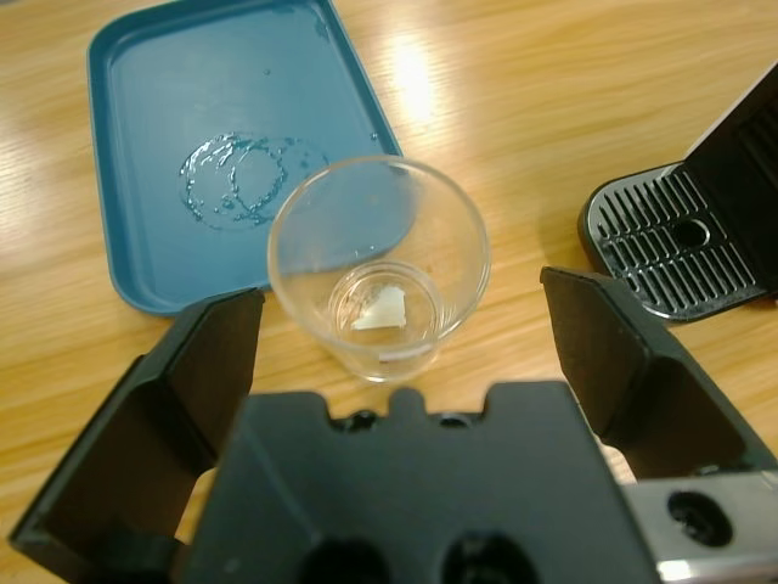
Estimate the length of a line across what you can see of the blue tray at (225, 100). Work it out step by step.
Physical size ~ 17.1 cm
Edges: (99, 179), (374, 98)
Size in the image = sqrt((374 - 99)**2 + (179 - 98)**2) = 287 px
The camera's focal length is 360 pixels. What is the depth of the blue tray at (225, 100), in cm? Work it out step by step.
Distance = focal length * physical size / size in the image = 360 * 17.1 / 287 = 21.4 cm
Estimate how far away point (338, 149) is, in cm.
22.6
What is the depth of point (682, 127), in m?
0.240
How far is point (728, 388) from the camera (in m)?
0.187
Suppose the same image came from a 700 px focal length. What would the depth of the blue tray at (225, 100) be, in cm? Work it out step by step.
Distance = focal length * physical size / size in the image = 700 * 17.1 / 287 = 41.7 cm
